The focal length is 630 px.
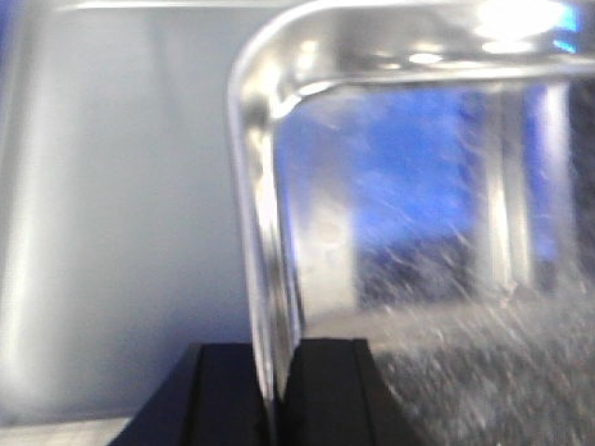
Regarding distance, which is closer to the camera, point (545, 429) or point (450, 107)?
point (545, 429)

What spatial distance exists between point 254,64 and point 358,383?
0.391ft

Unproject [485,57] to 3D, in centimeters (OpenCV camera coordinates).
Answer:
(6.4, -5.7, 21.7)

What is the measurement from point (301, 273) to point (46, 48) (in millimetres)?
210

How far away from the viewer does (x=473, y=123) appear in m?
0.209

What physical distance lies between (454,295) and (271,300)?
0.075 m

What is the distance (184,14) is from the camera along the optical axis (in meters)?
0.335

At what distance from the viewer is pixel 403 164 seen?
0.195 meters

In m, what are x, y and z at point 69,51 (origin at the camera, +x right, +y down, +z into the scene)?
(-0.115, -0.086, 0.311)

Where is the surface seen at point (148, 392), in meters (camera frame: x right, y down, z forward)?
(-0.054, 0.061, 0.227)

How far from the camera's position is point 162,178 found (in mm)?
278

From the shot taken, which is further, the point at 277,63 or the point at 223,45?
the point at 223,45

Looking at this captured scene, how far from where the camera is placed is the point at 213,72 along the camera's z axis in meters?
0.316

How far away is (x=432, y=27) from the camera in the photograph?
8.14 inches

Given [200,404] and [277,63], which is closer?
[200,404]

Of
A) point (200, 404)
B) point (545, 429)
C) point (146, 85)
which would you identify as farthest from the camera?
point (146, 85)

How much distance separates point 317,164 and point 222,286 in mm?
84

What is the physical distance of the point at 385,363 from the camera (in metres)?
0.166

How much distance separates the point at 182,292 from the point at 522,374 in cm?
13.2

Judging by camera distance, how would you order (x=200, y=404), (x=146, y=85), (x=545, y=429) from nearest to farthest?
(x=200, y=404), (x=545, y=429), (x=146, y=85)

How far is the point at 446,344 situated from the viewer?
0.173 metres

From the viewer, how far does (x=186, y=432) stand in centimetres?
8.1

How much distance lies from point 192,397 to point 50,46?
0.890 feet
